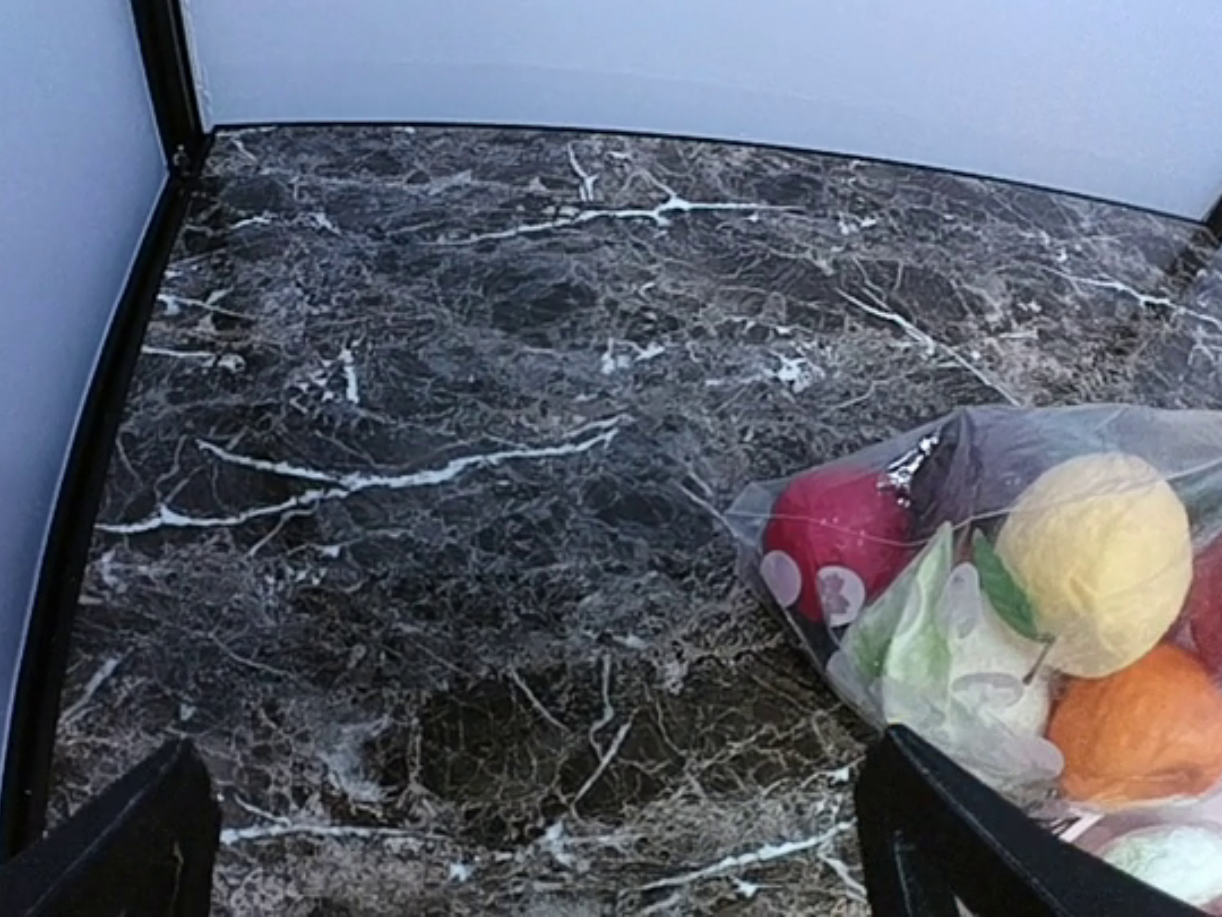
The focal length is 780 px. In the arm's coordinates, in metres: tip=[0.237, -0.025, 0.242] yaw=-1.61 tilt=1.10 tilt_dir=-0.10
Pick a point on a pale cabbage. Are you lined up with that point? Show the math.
Pale cabbage: pixel (949, 657)
Spot straight below the gripper: (469, 869)
Gap right in the image: about 0.163 m
Gap up in the image: about 0.053 m
Image right, in the arm's axes = (cos(yaw), sin(yaw)) = (cos(-1.61), sin(-1.61)) = (-0.039, -0.999)
Image up, in the arm's axes = (-sin(yaw), cos(yaw)) = (0.999, -0.039)
Move = gap right * image right + gap up * image up = 0.163 * (-0.039, -0.999) + 0.053 * (0.999, -0.039) = (0.047, -0.165) m
Goal = tip + move = (0.237, -0.025) + (0.047, -0.165) = (0.284, -0.190) m
Length of the move = sqrt(0.047^2 + (-0.165)^2) = 0.172 m
Lined up (within 0.02 m)? 0.172 >= 0.02, so no
